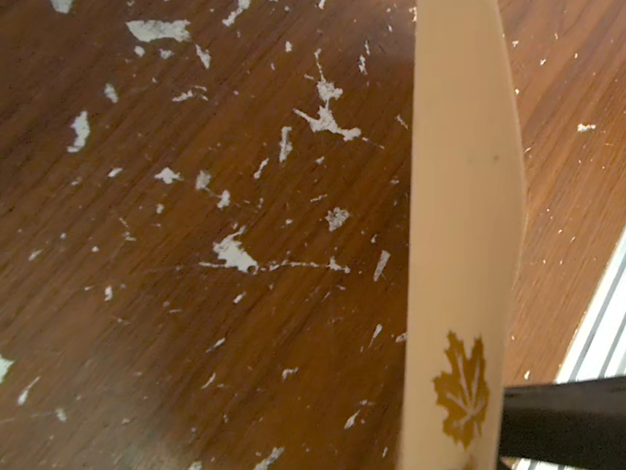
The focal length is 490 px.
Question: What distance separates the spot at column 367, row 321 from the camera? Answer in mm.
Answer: 212 mm

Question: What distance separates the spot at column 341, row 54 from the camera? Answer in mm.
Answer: 187 mm

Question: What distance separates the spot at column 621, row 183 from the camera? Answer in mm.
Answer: 278 mm

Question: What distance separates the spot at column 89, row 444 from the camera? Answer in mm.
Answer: 178 mm

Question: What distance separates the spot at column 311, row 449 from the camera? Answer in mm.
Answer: 210 mm

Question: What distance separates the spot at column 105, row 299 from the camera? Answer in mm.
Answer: 172 mm

